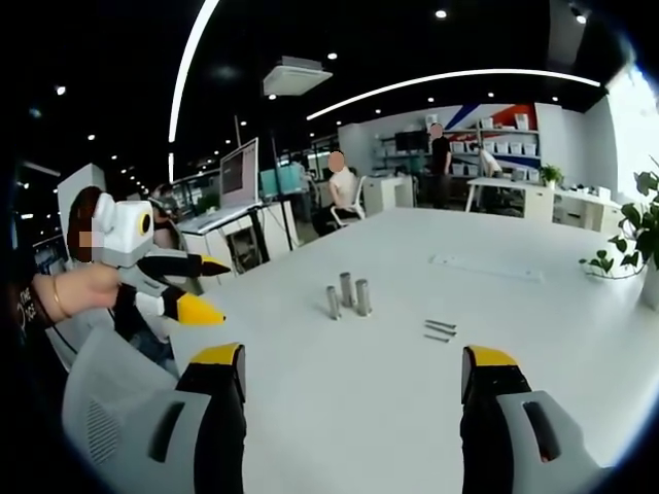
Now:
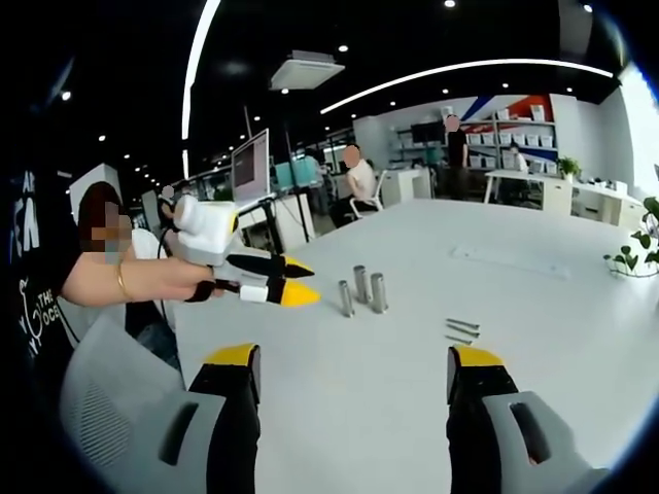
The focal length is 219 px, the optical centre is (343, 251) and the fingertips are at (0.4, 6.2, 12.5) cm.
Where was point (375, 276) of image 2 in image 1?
[359, 282]
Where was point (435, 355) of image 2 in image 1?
[417, 356]
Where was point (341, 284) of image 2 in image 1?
[329, 289]
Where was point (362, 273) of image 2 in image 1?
[348, 279]
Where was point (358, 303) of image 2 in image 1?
[344, 306]
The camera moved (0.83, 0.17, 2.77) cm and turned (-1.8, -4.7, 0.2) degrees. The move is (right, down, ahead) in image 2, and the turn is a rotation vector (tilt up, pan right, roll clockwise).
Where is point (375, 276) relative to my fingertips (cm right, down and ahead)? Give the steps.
In image 1: (359, 282)
Lens distortion: small
With the camera's turn undone = (359, 282) rotated by (1.8, 4.7, -0.2) degrees = (377, 275)
Shift in x = 377 − 375 = 2 px, too small to triangulate
Estimated depth ≈ 32.0 cm
Right of the camera = (x − centre x) × depth / focal length = (375 − 343) × 32.0 / 219 = 4.7 cm
Down from the camera = (y − centre y) × depth / focal length = (276 − 251) × 32.0 / 219 = 3.7 cm
From the fingertips = (right, down, depth) − fingertips = (4.7, 3.7, 32.0) − (0.4, 6.2, 12.5) = (4.3, -2.5, 19.5) cm
If I closed now, would that point be between the fingertips? no
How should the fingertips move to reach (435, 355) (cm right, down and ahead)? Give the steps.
In image 1: (417, 356)
Lens distortion: too large to triangulate
Estimated depth ≈ 23.4 cm
Right of the camera ≈ 11.5 cm
Down from the camera ≈ 13.0 cm
From the fingertips = (right, down, depth) − fingertips = (11.5, 13.0, 23.4) − (0.4, 6.2, 12.5) = (11.1, 6.8, 10.9) cm
If I closed now, would that point be between the fingertips? no
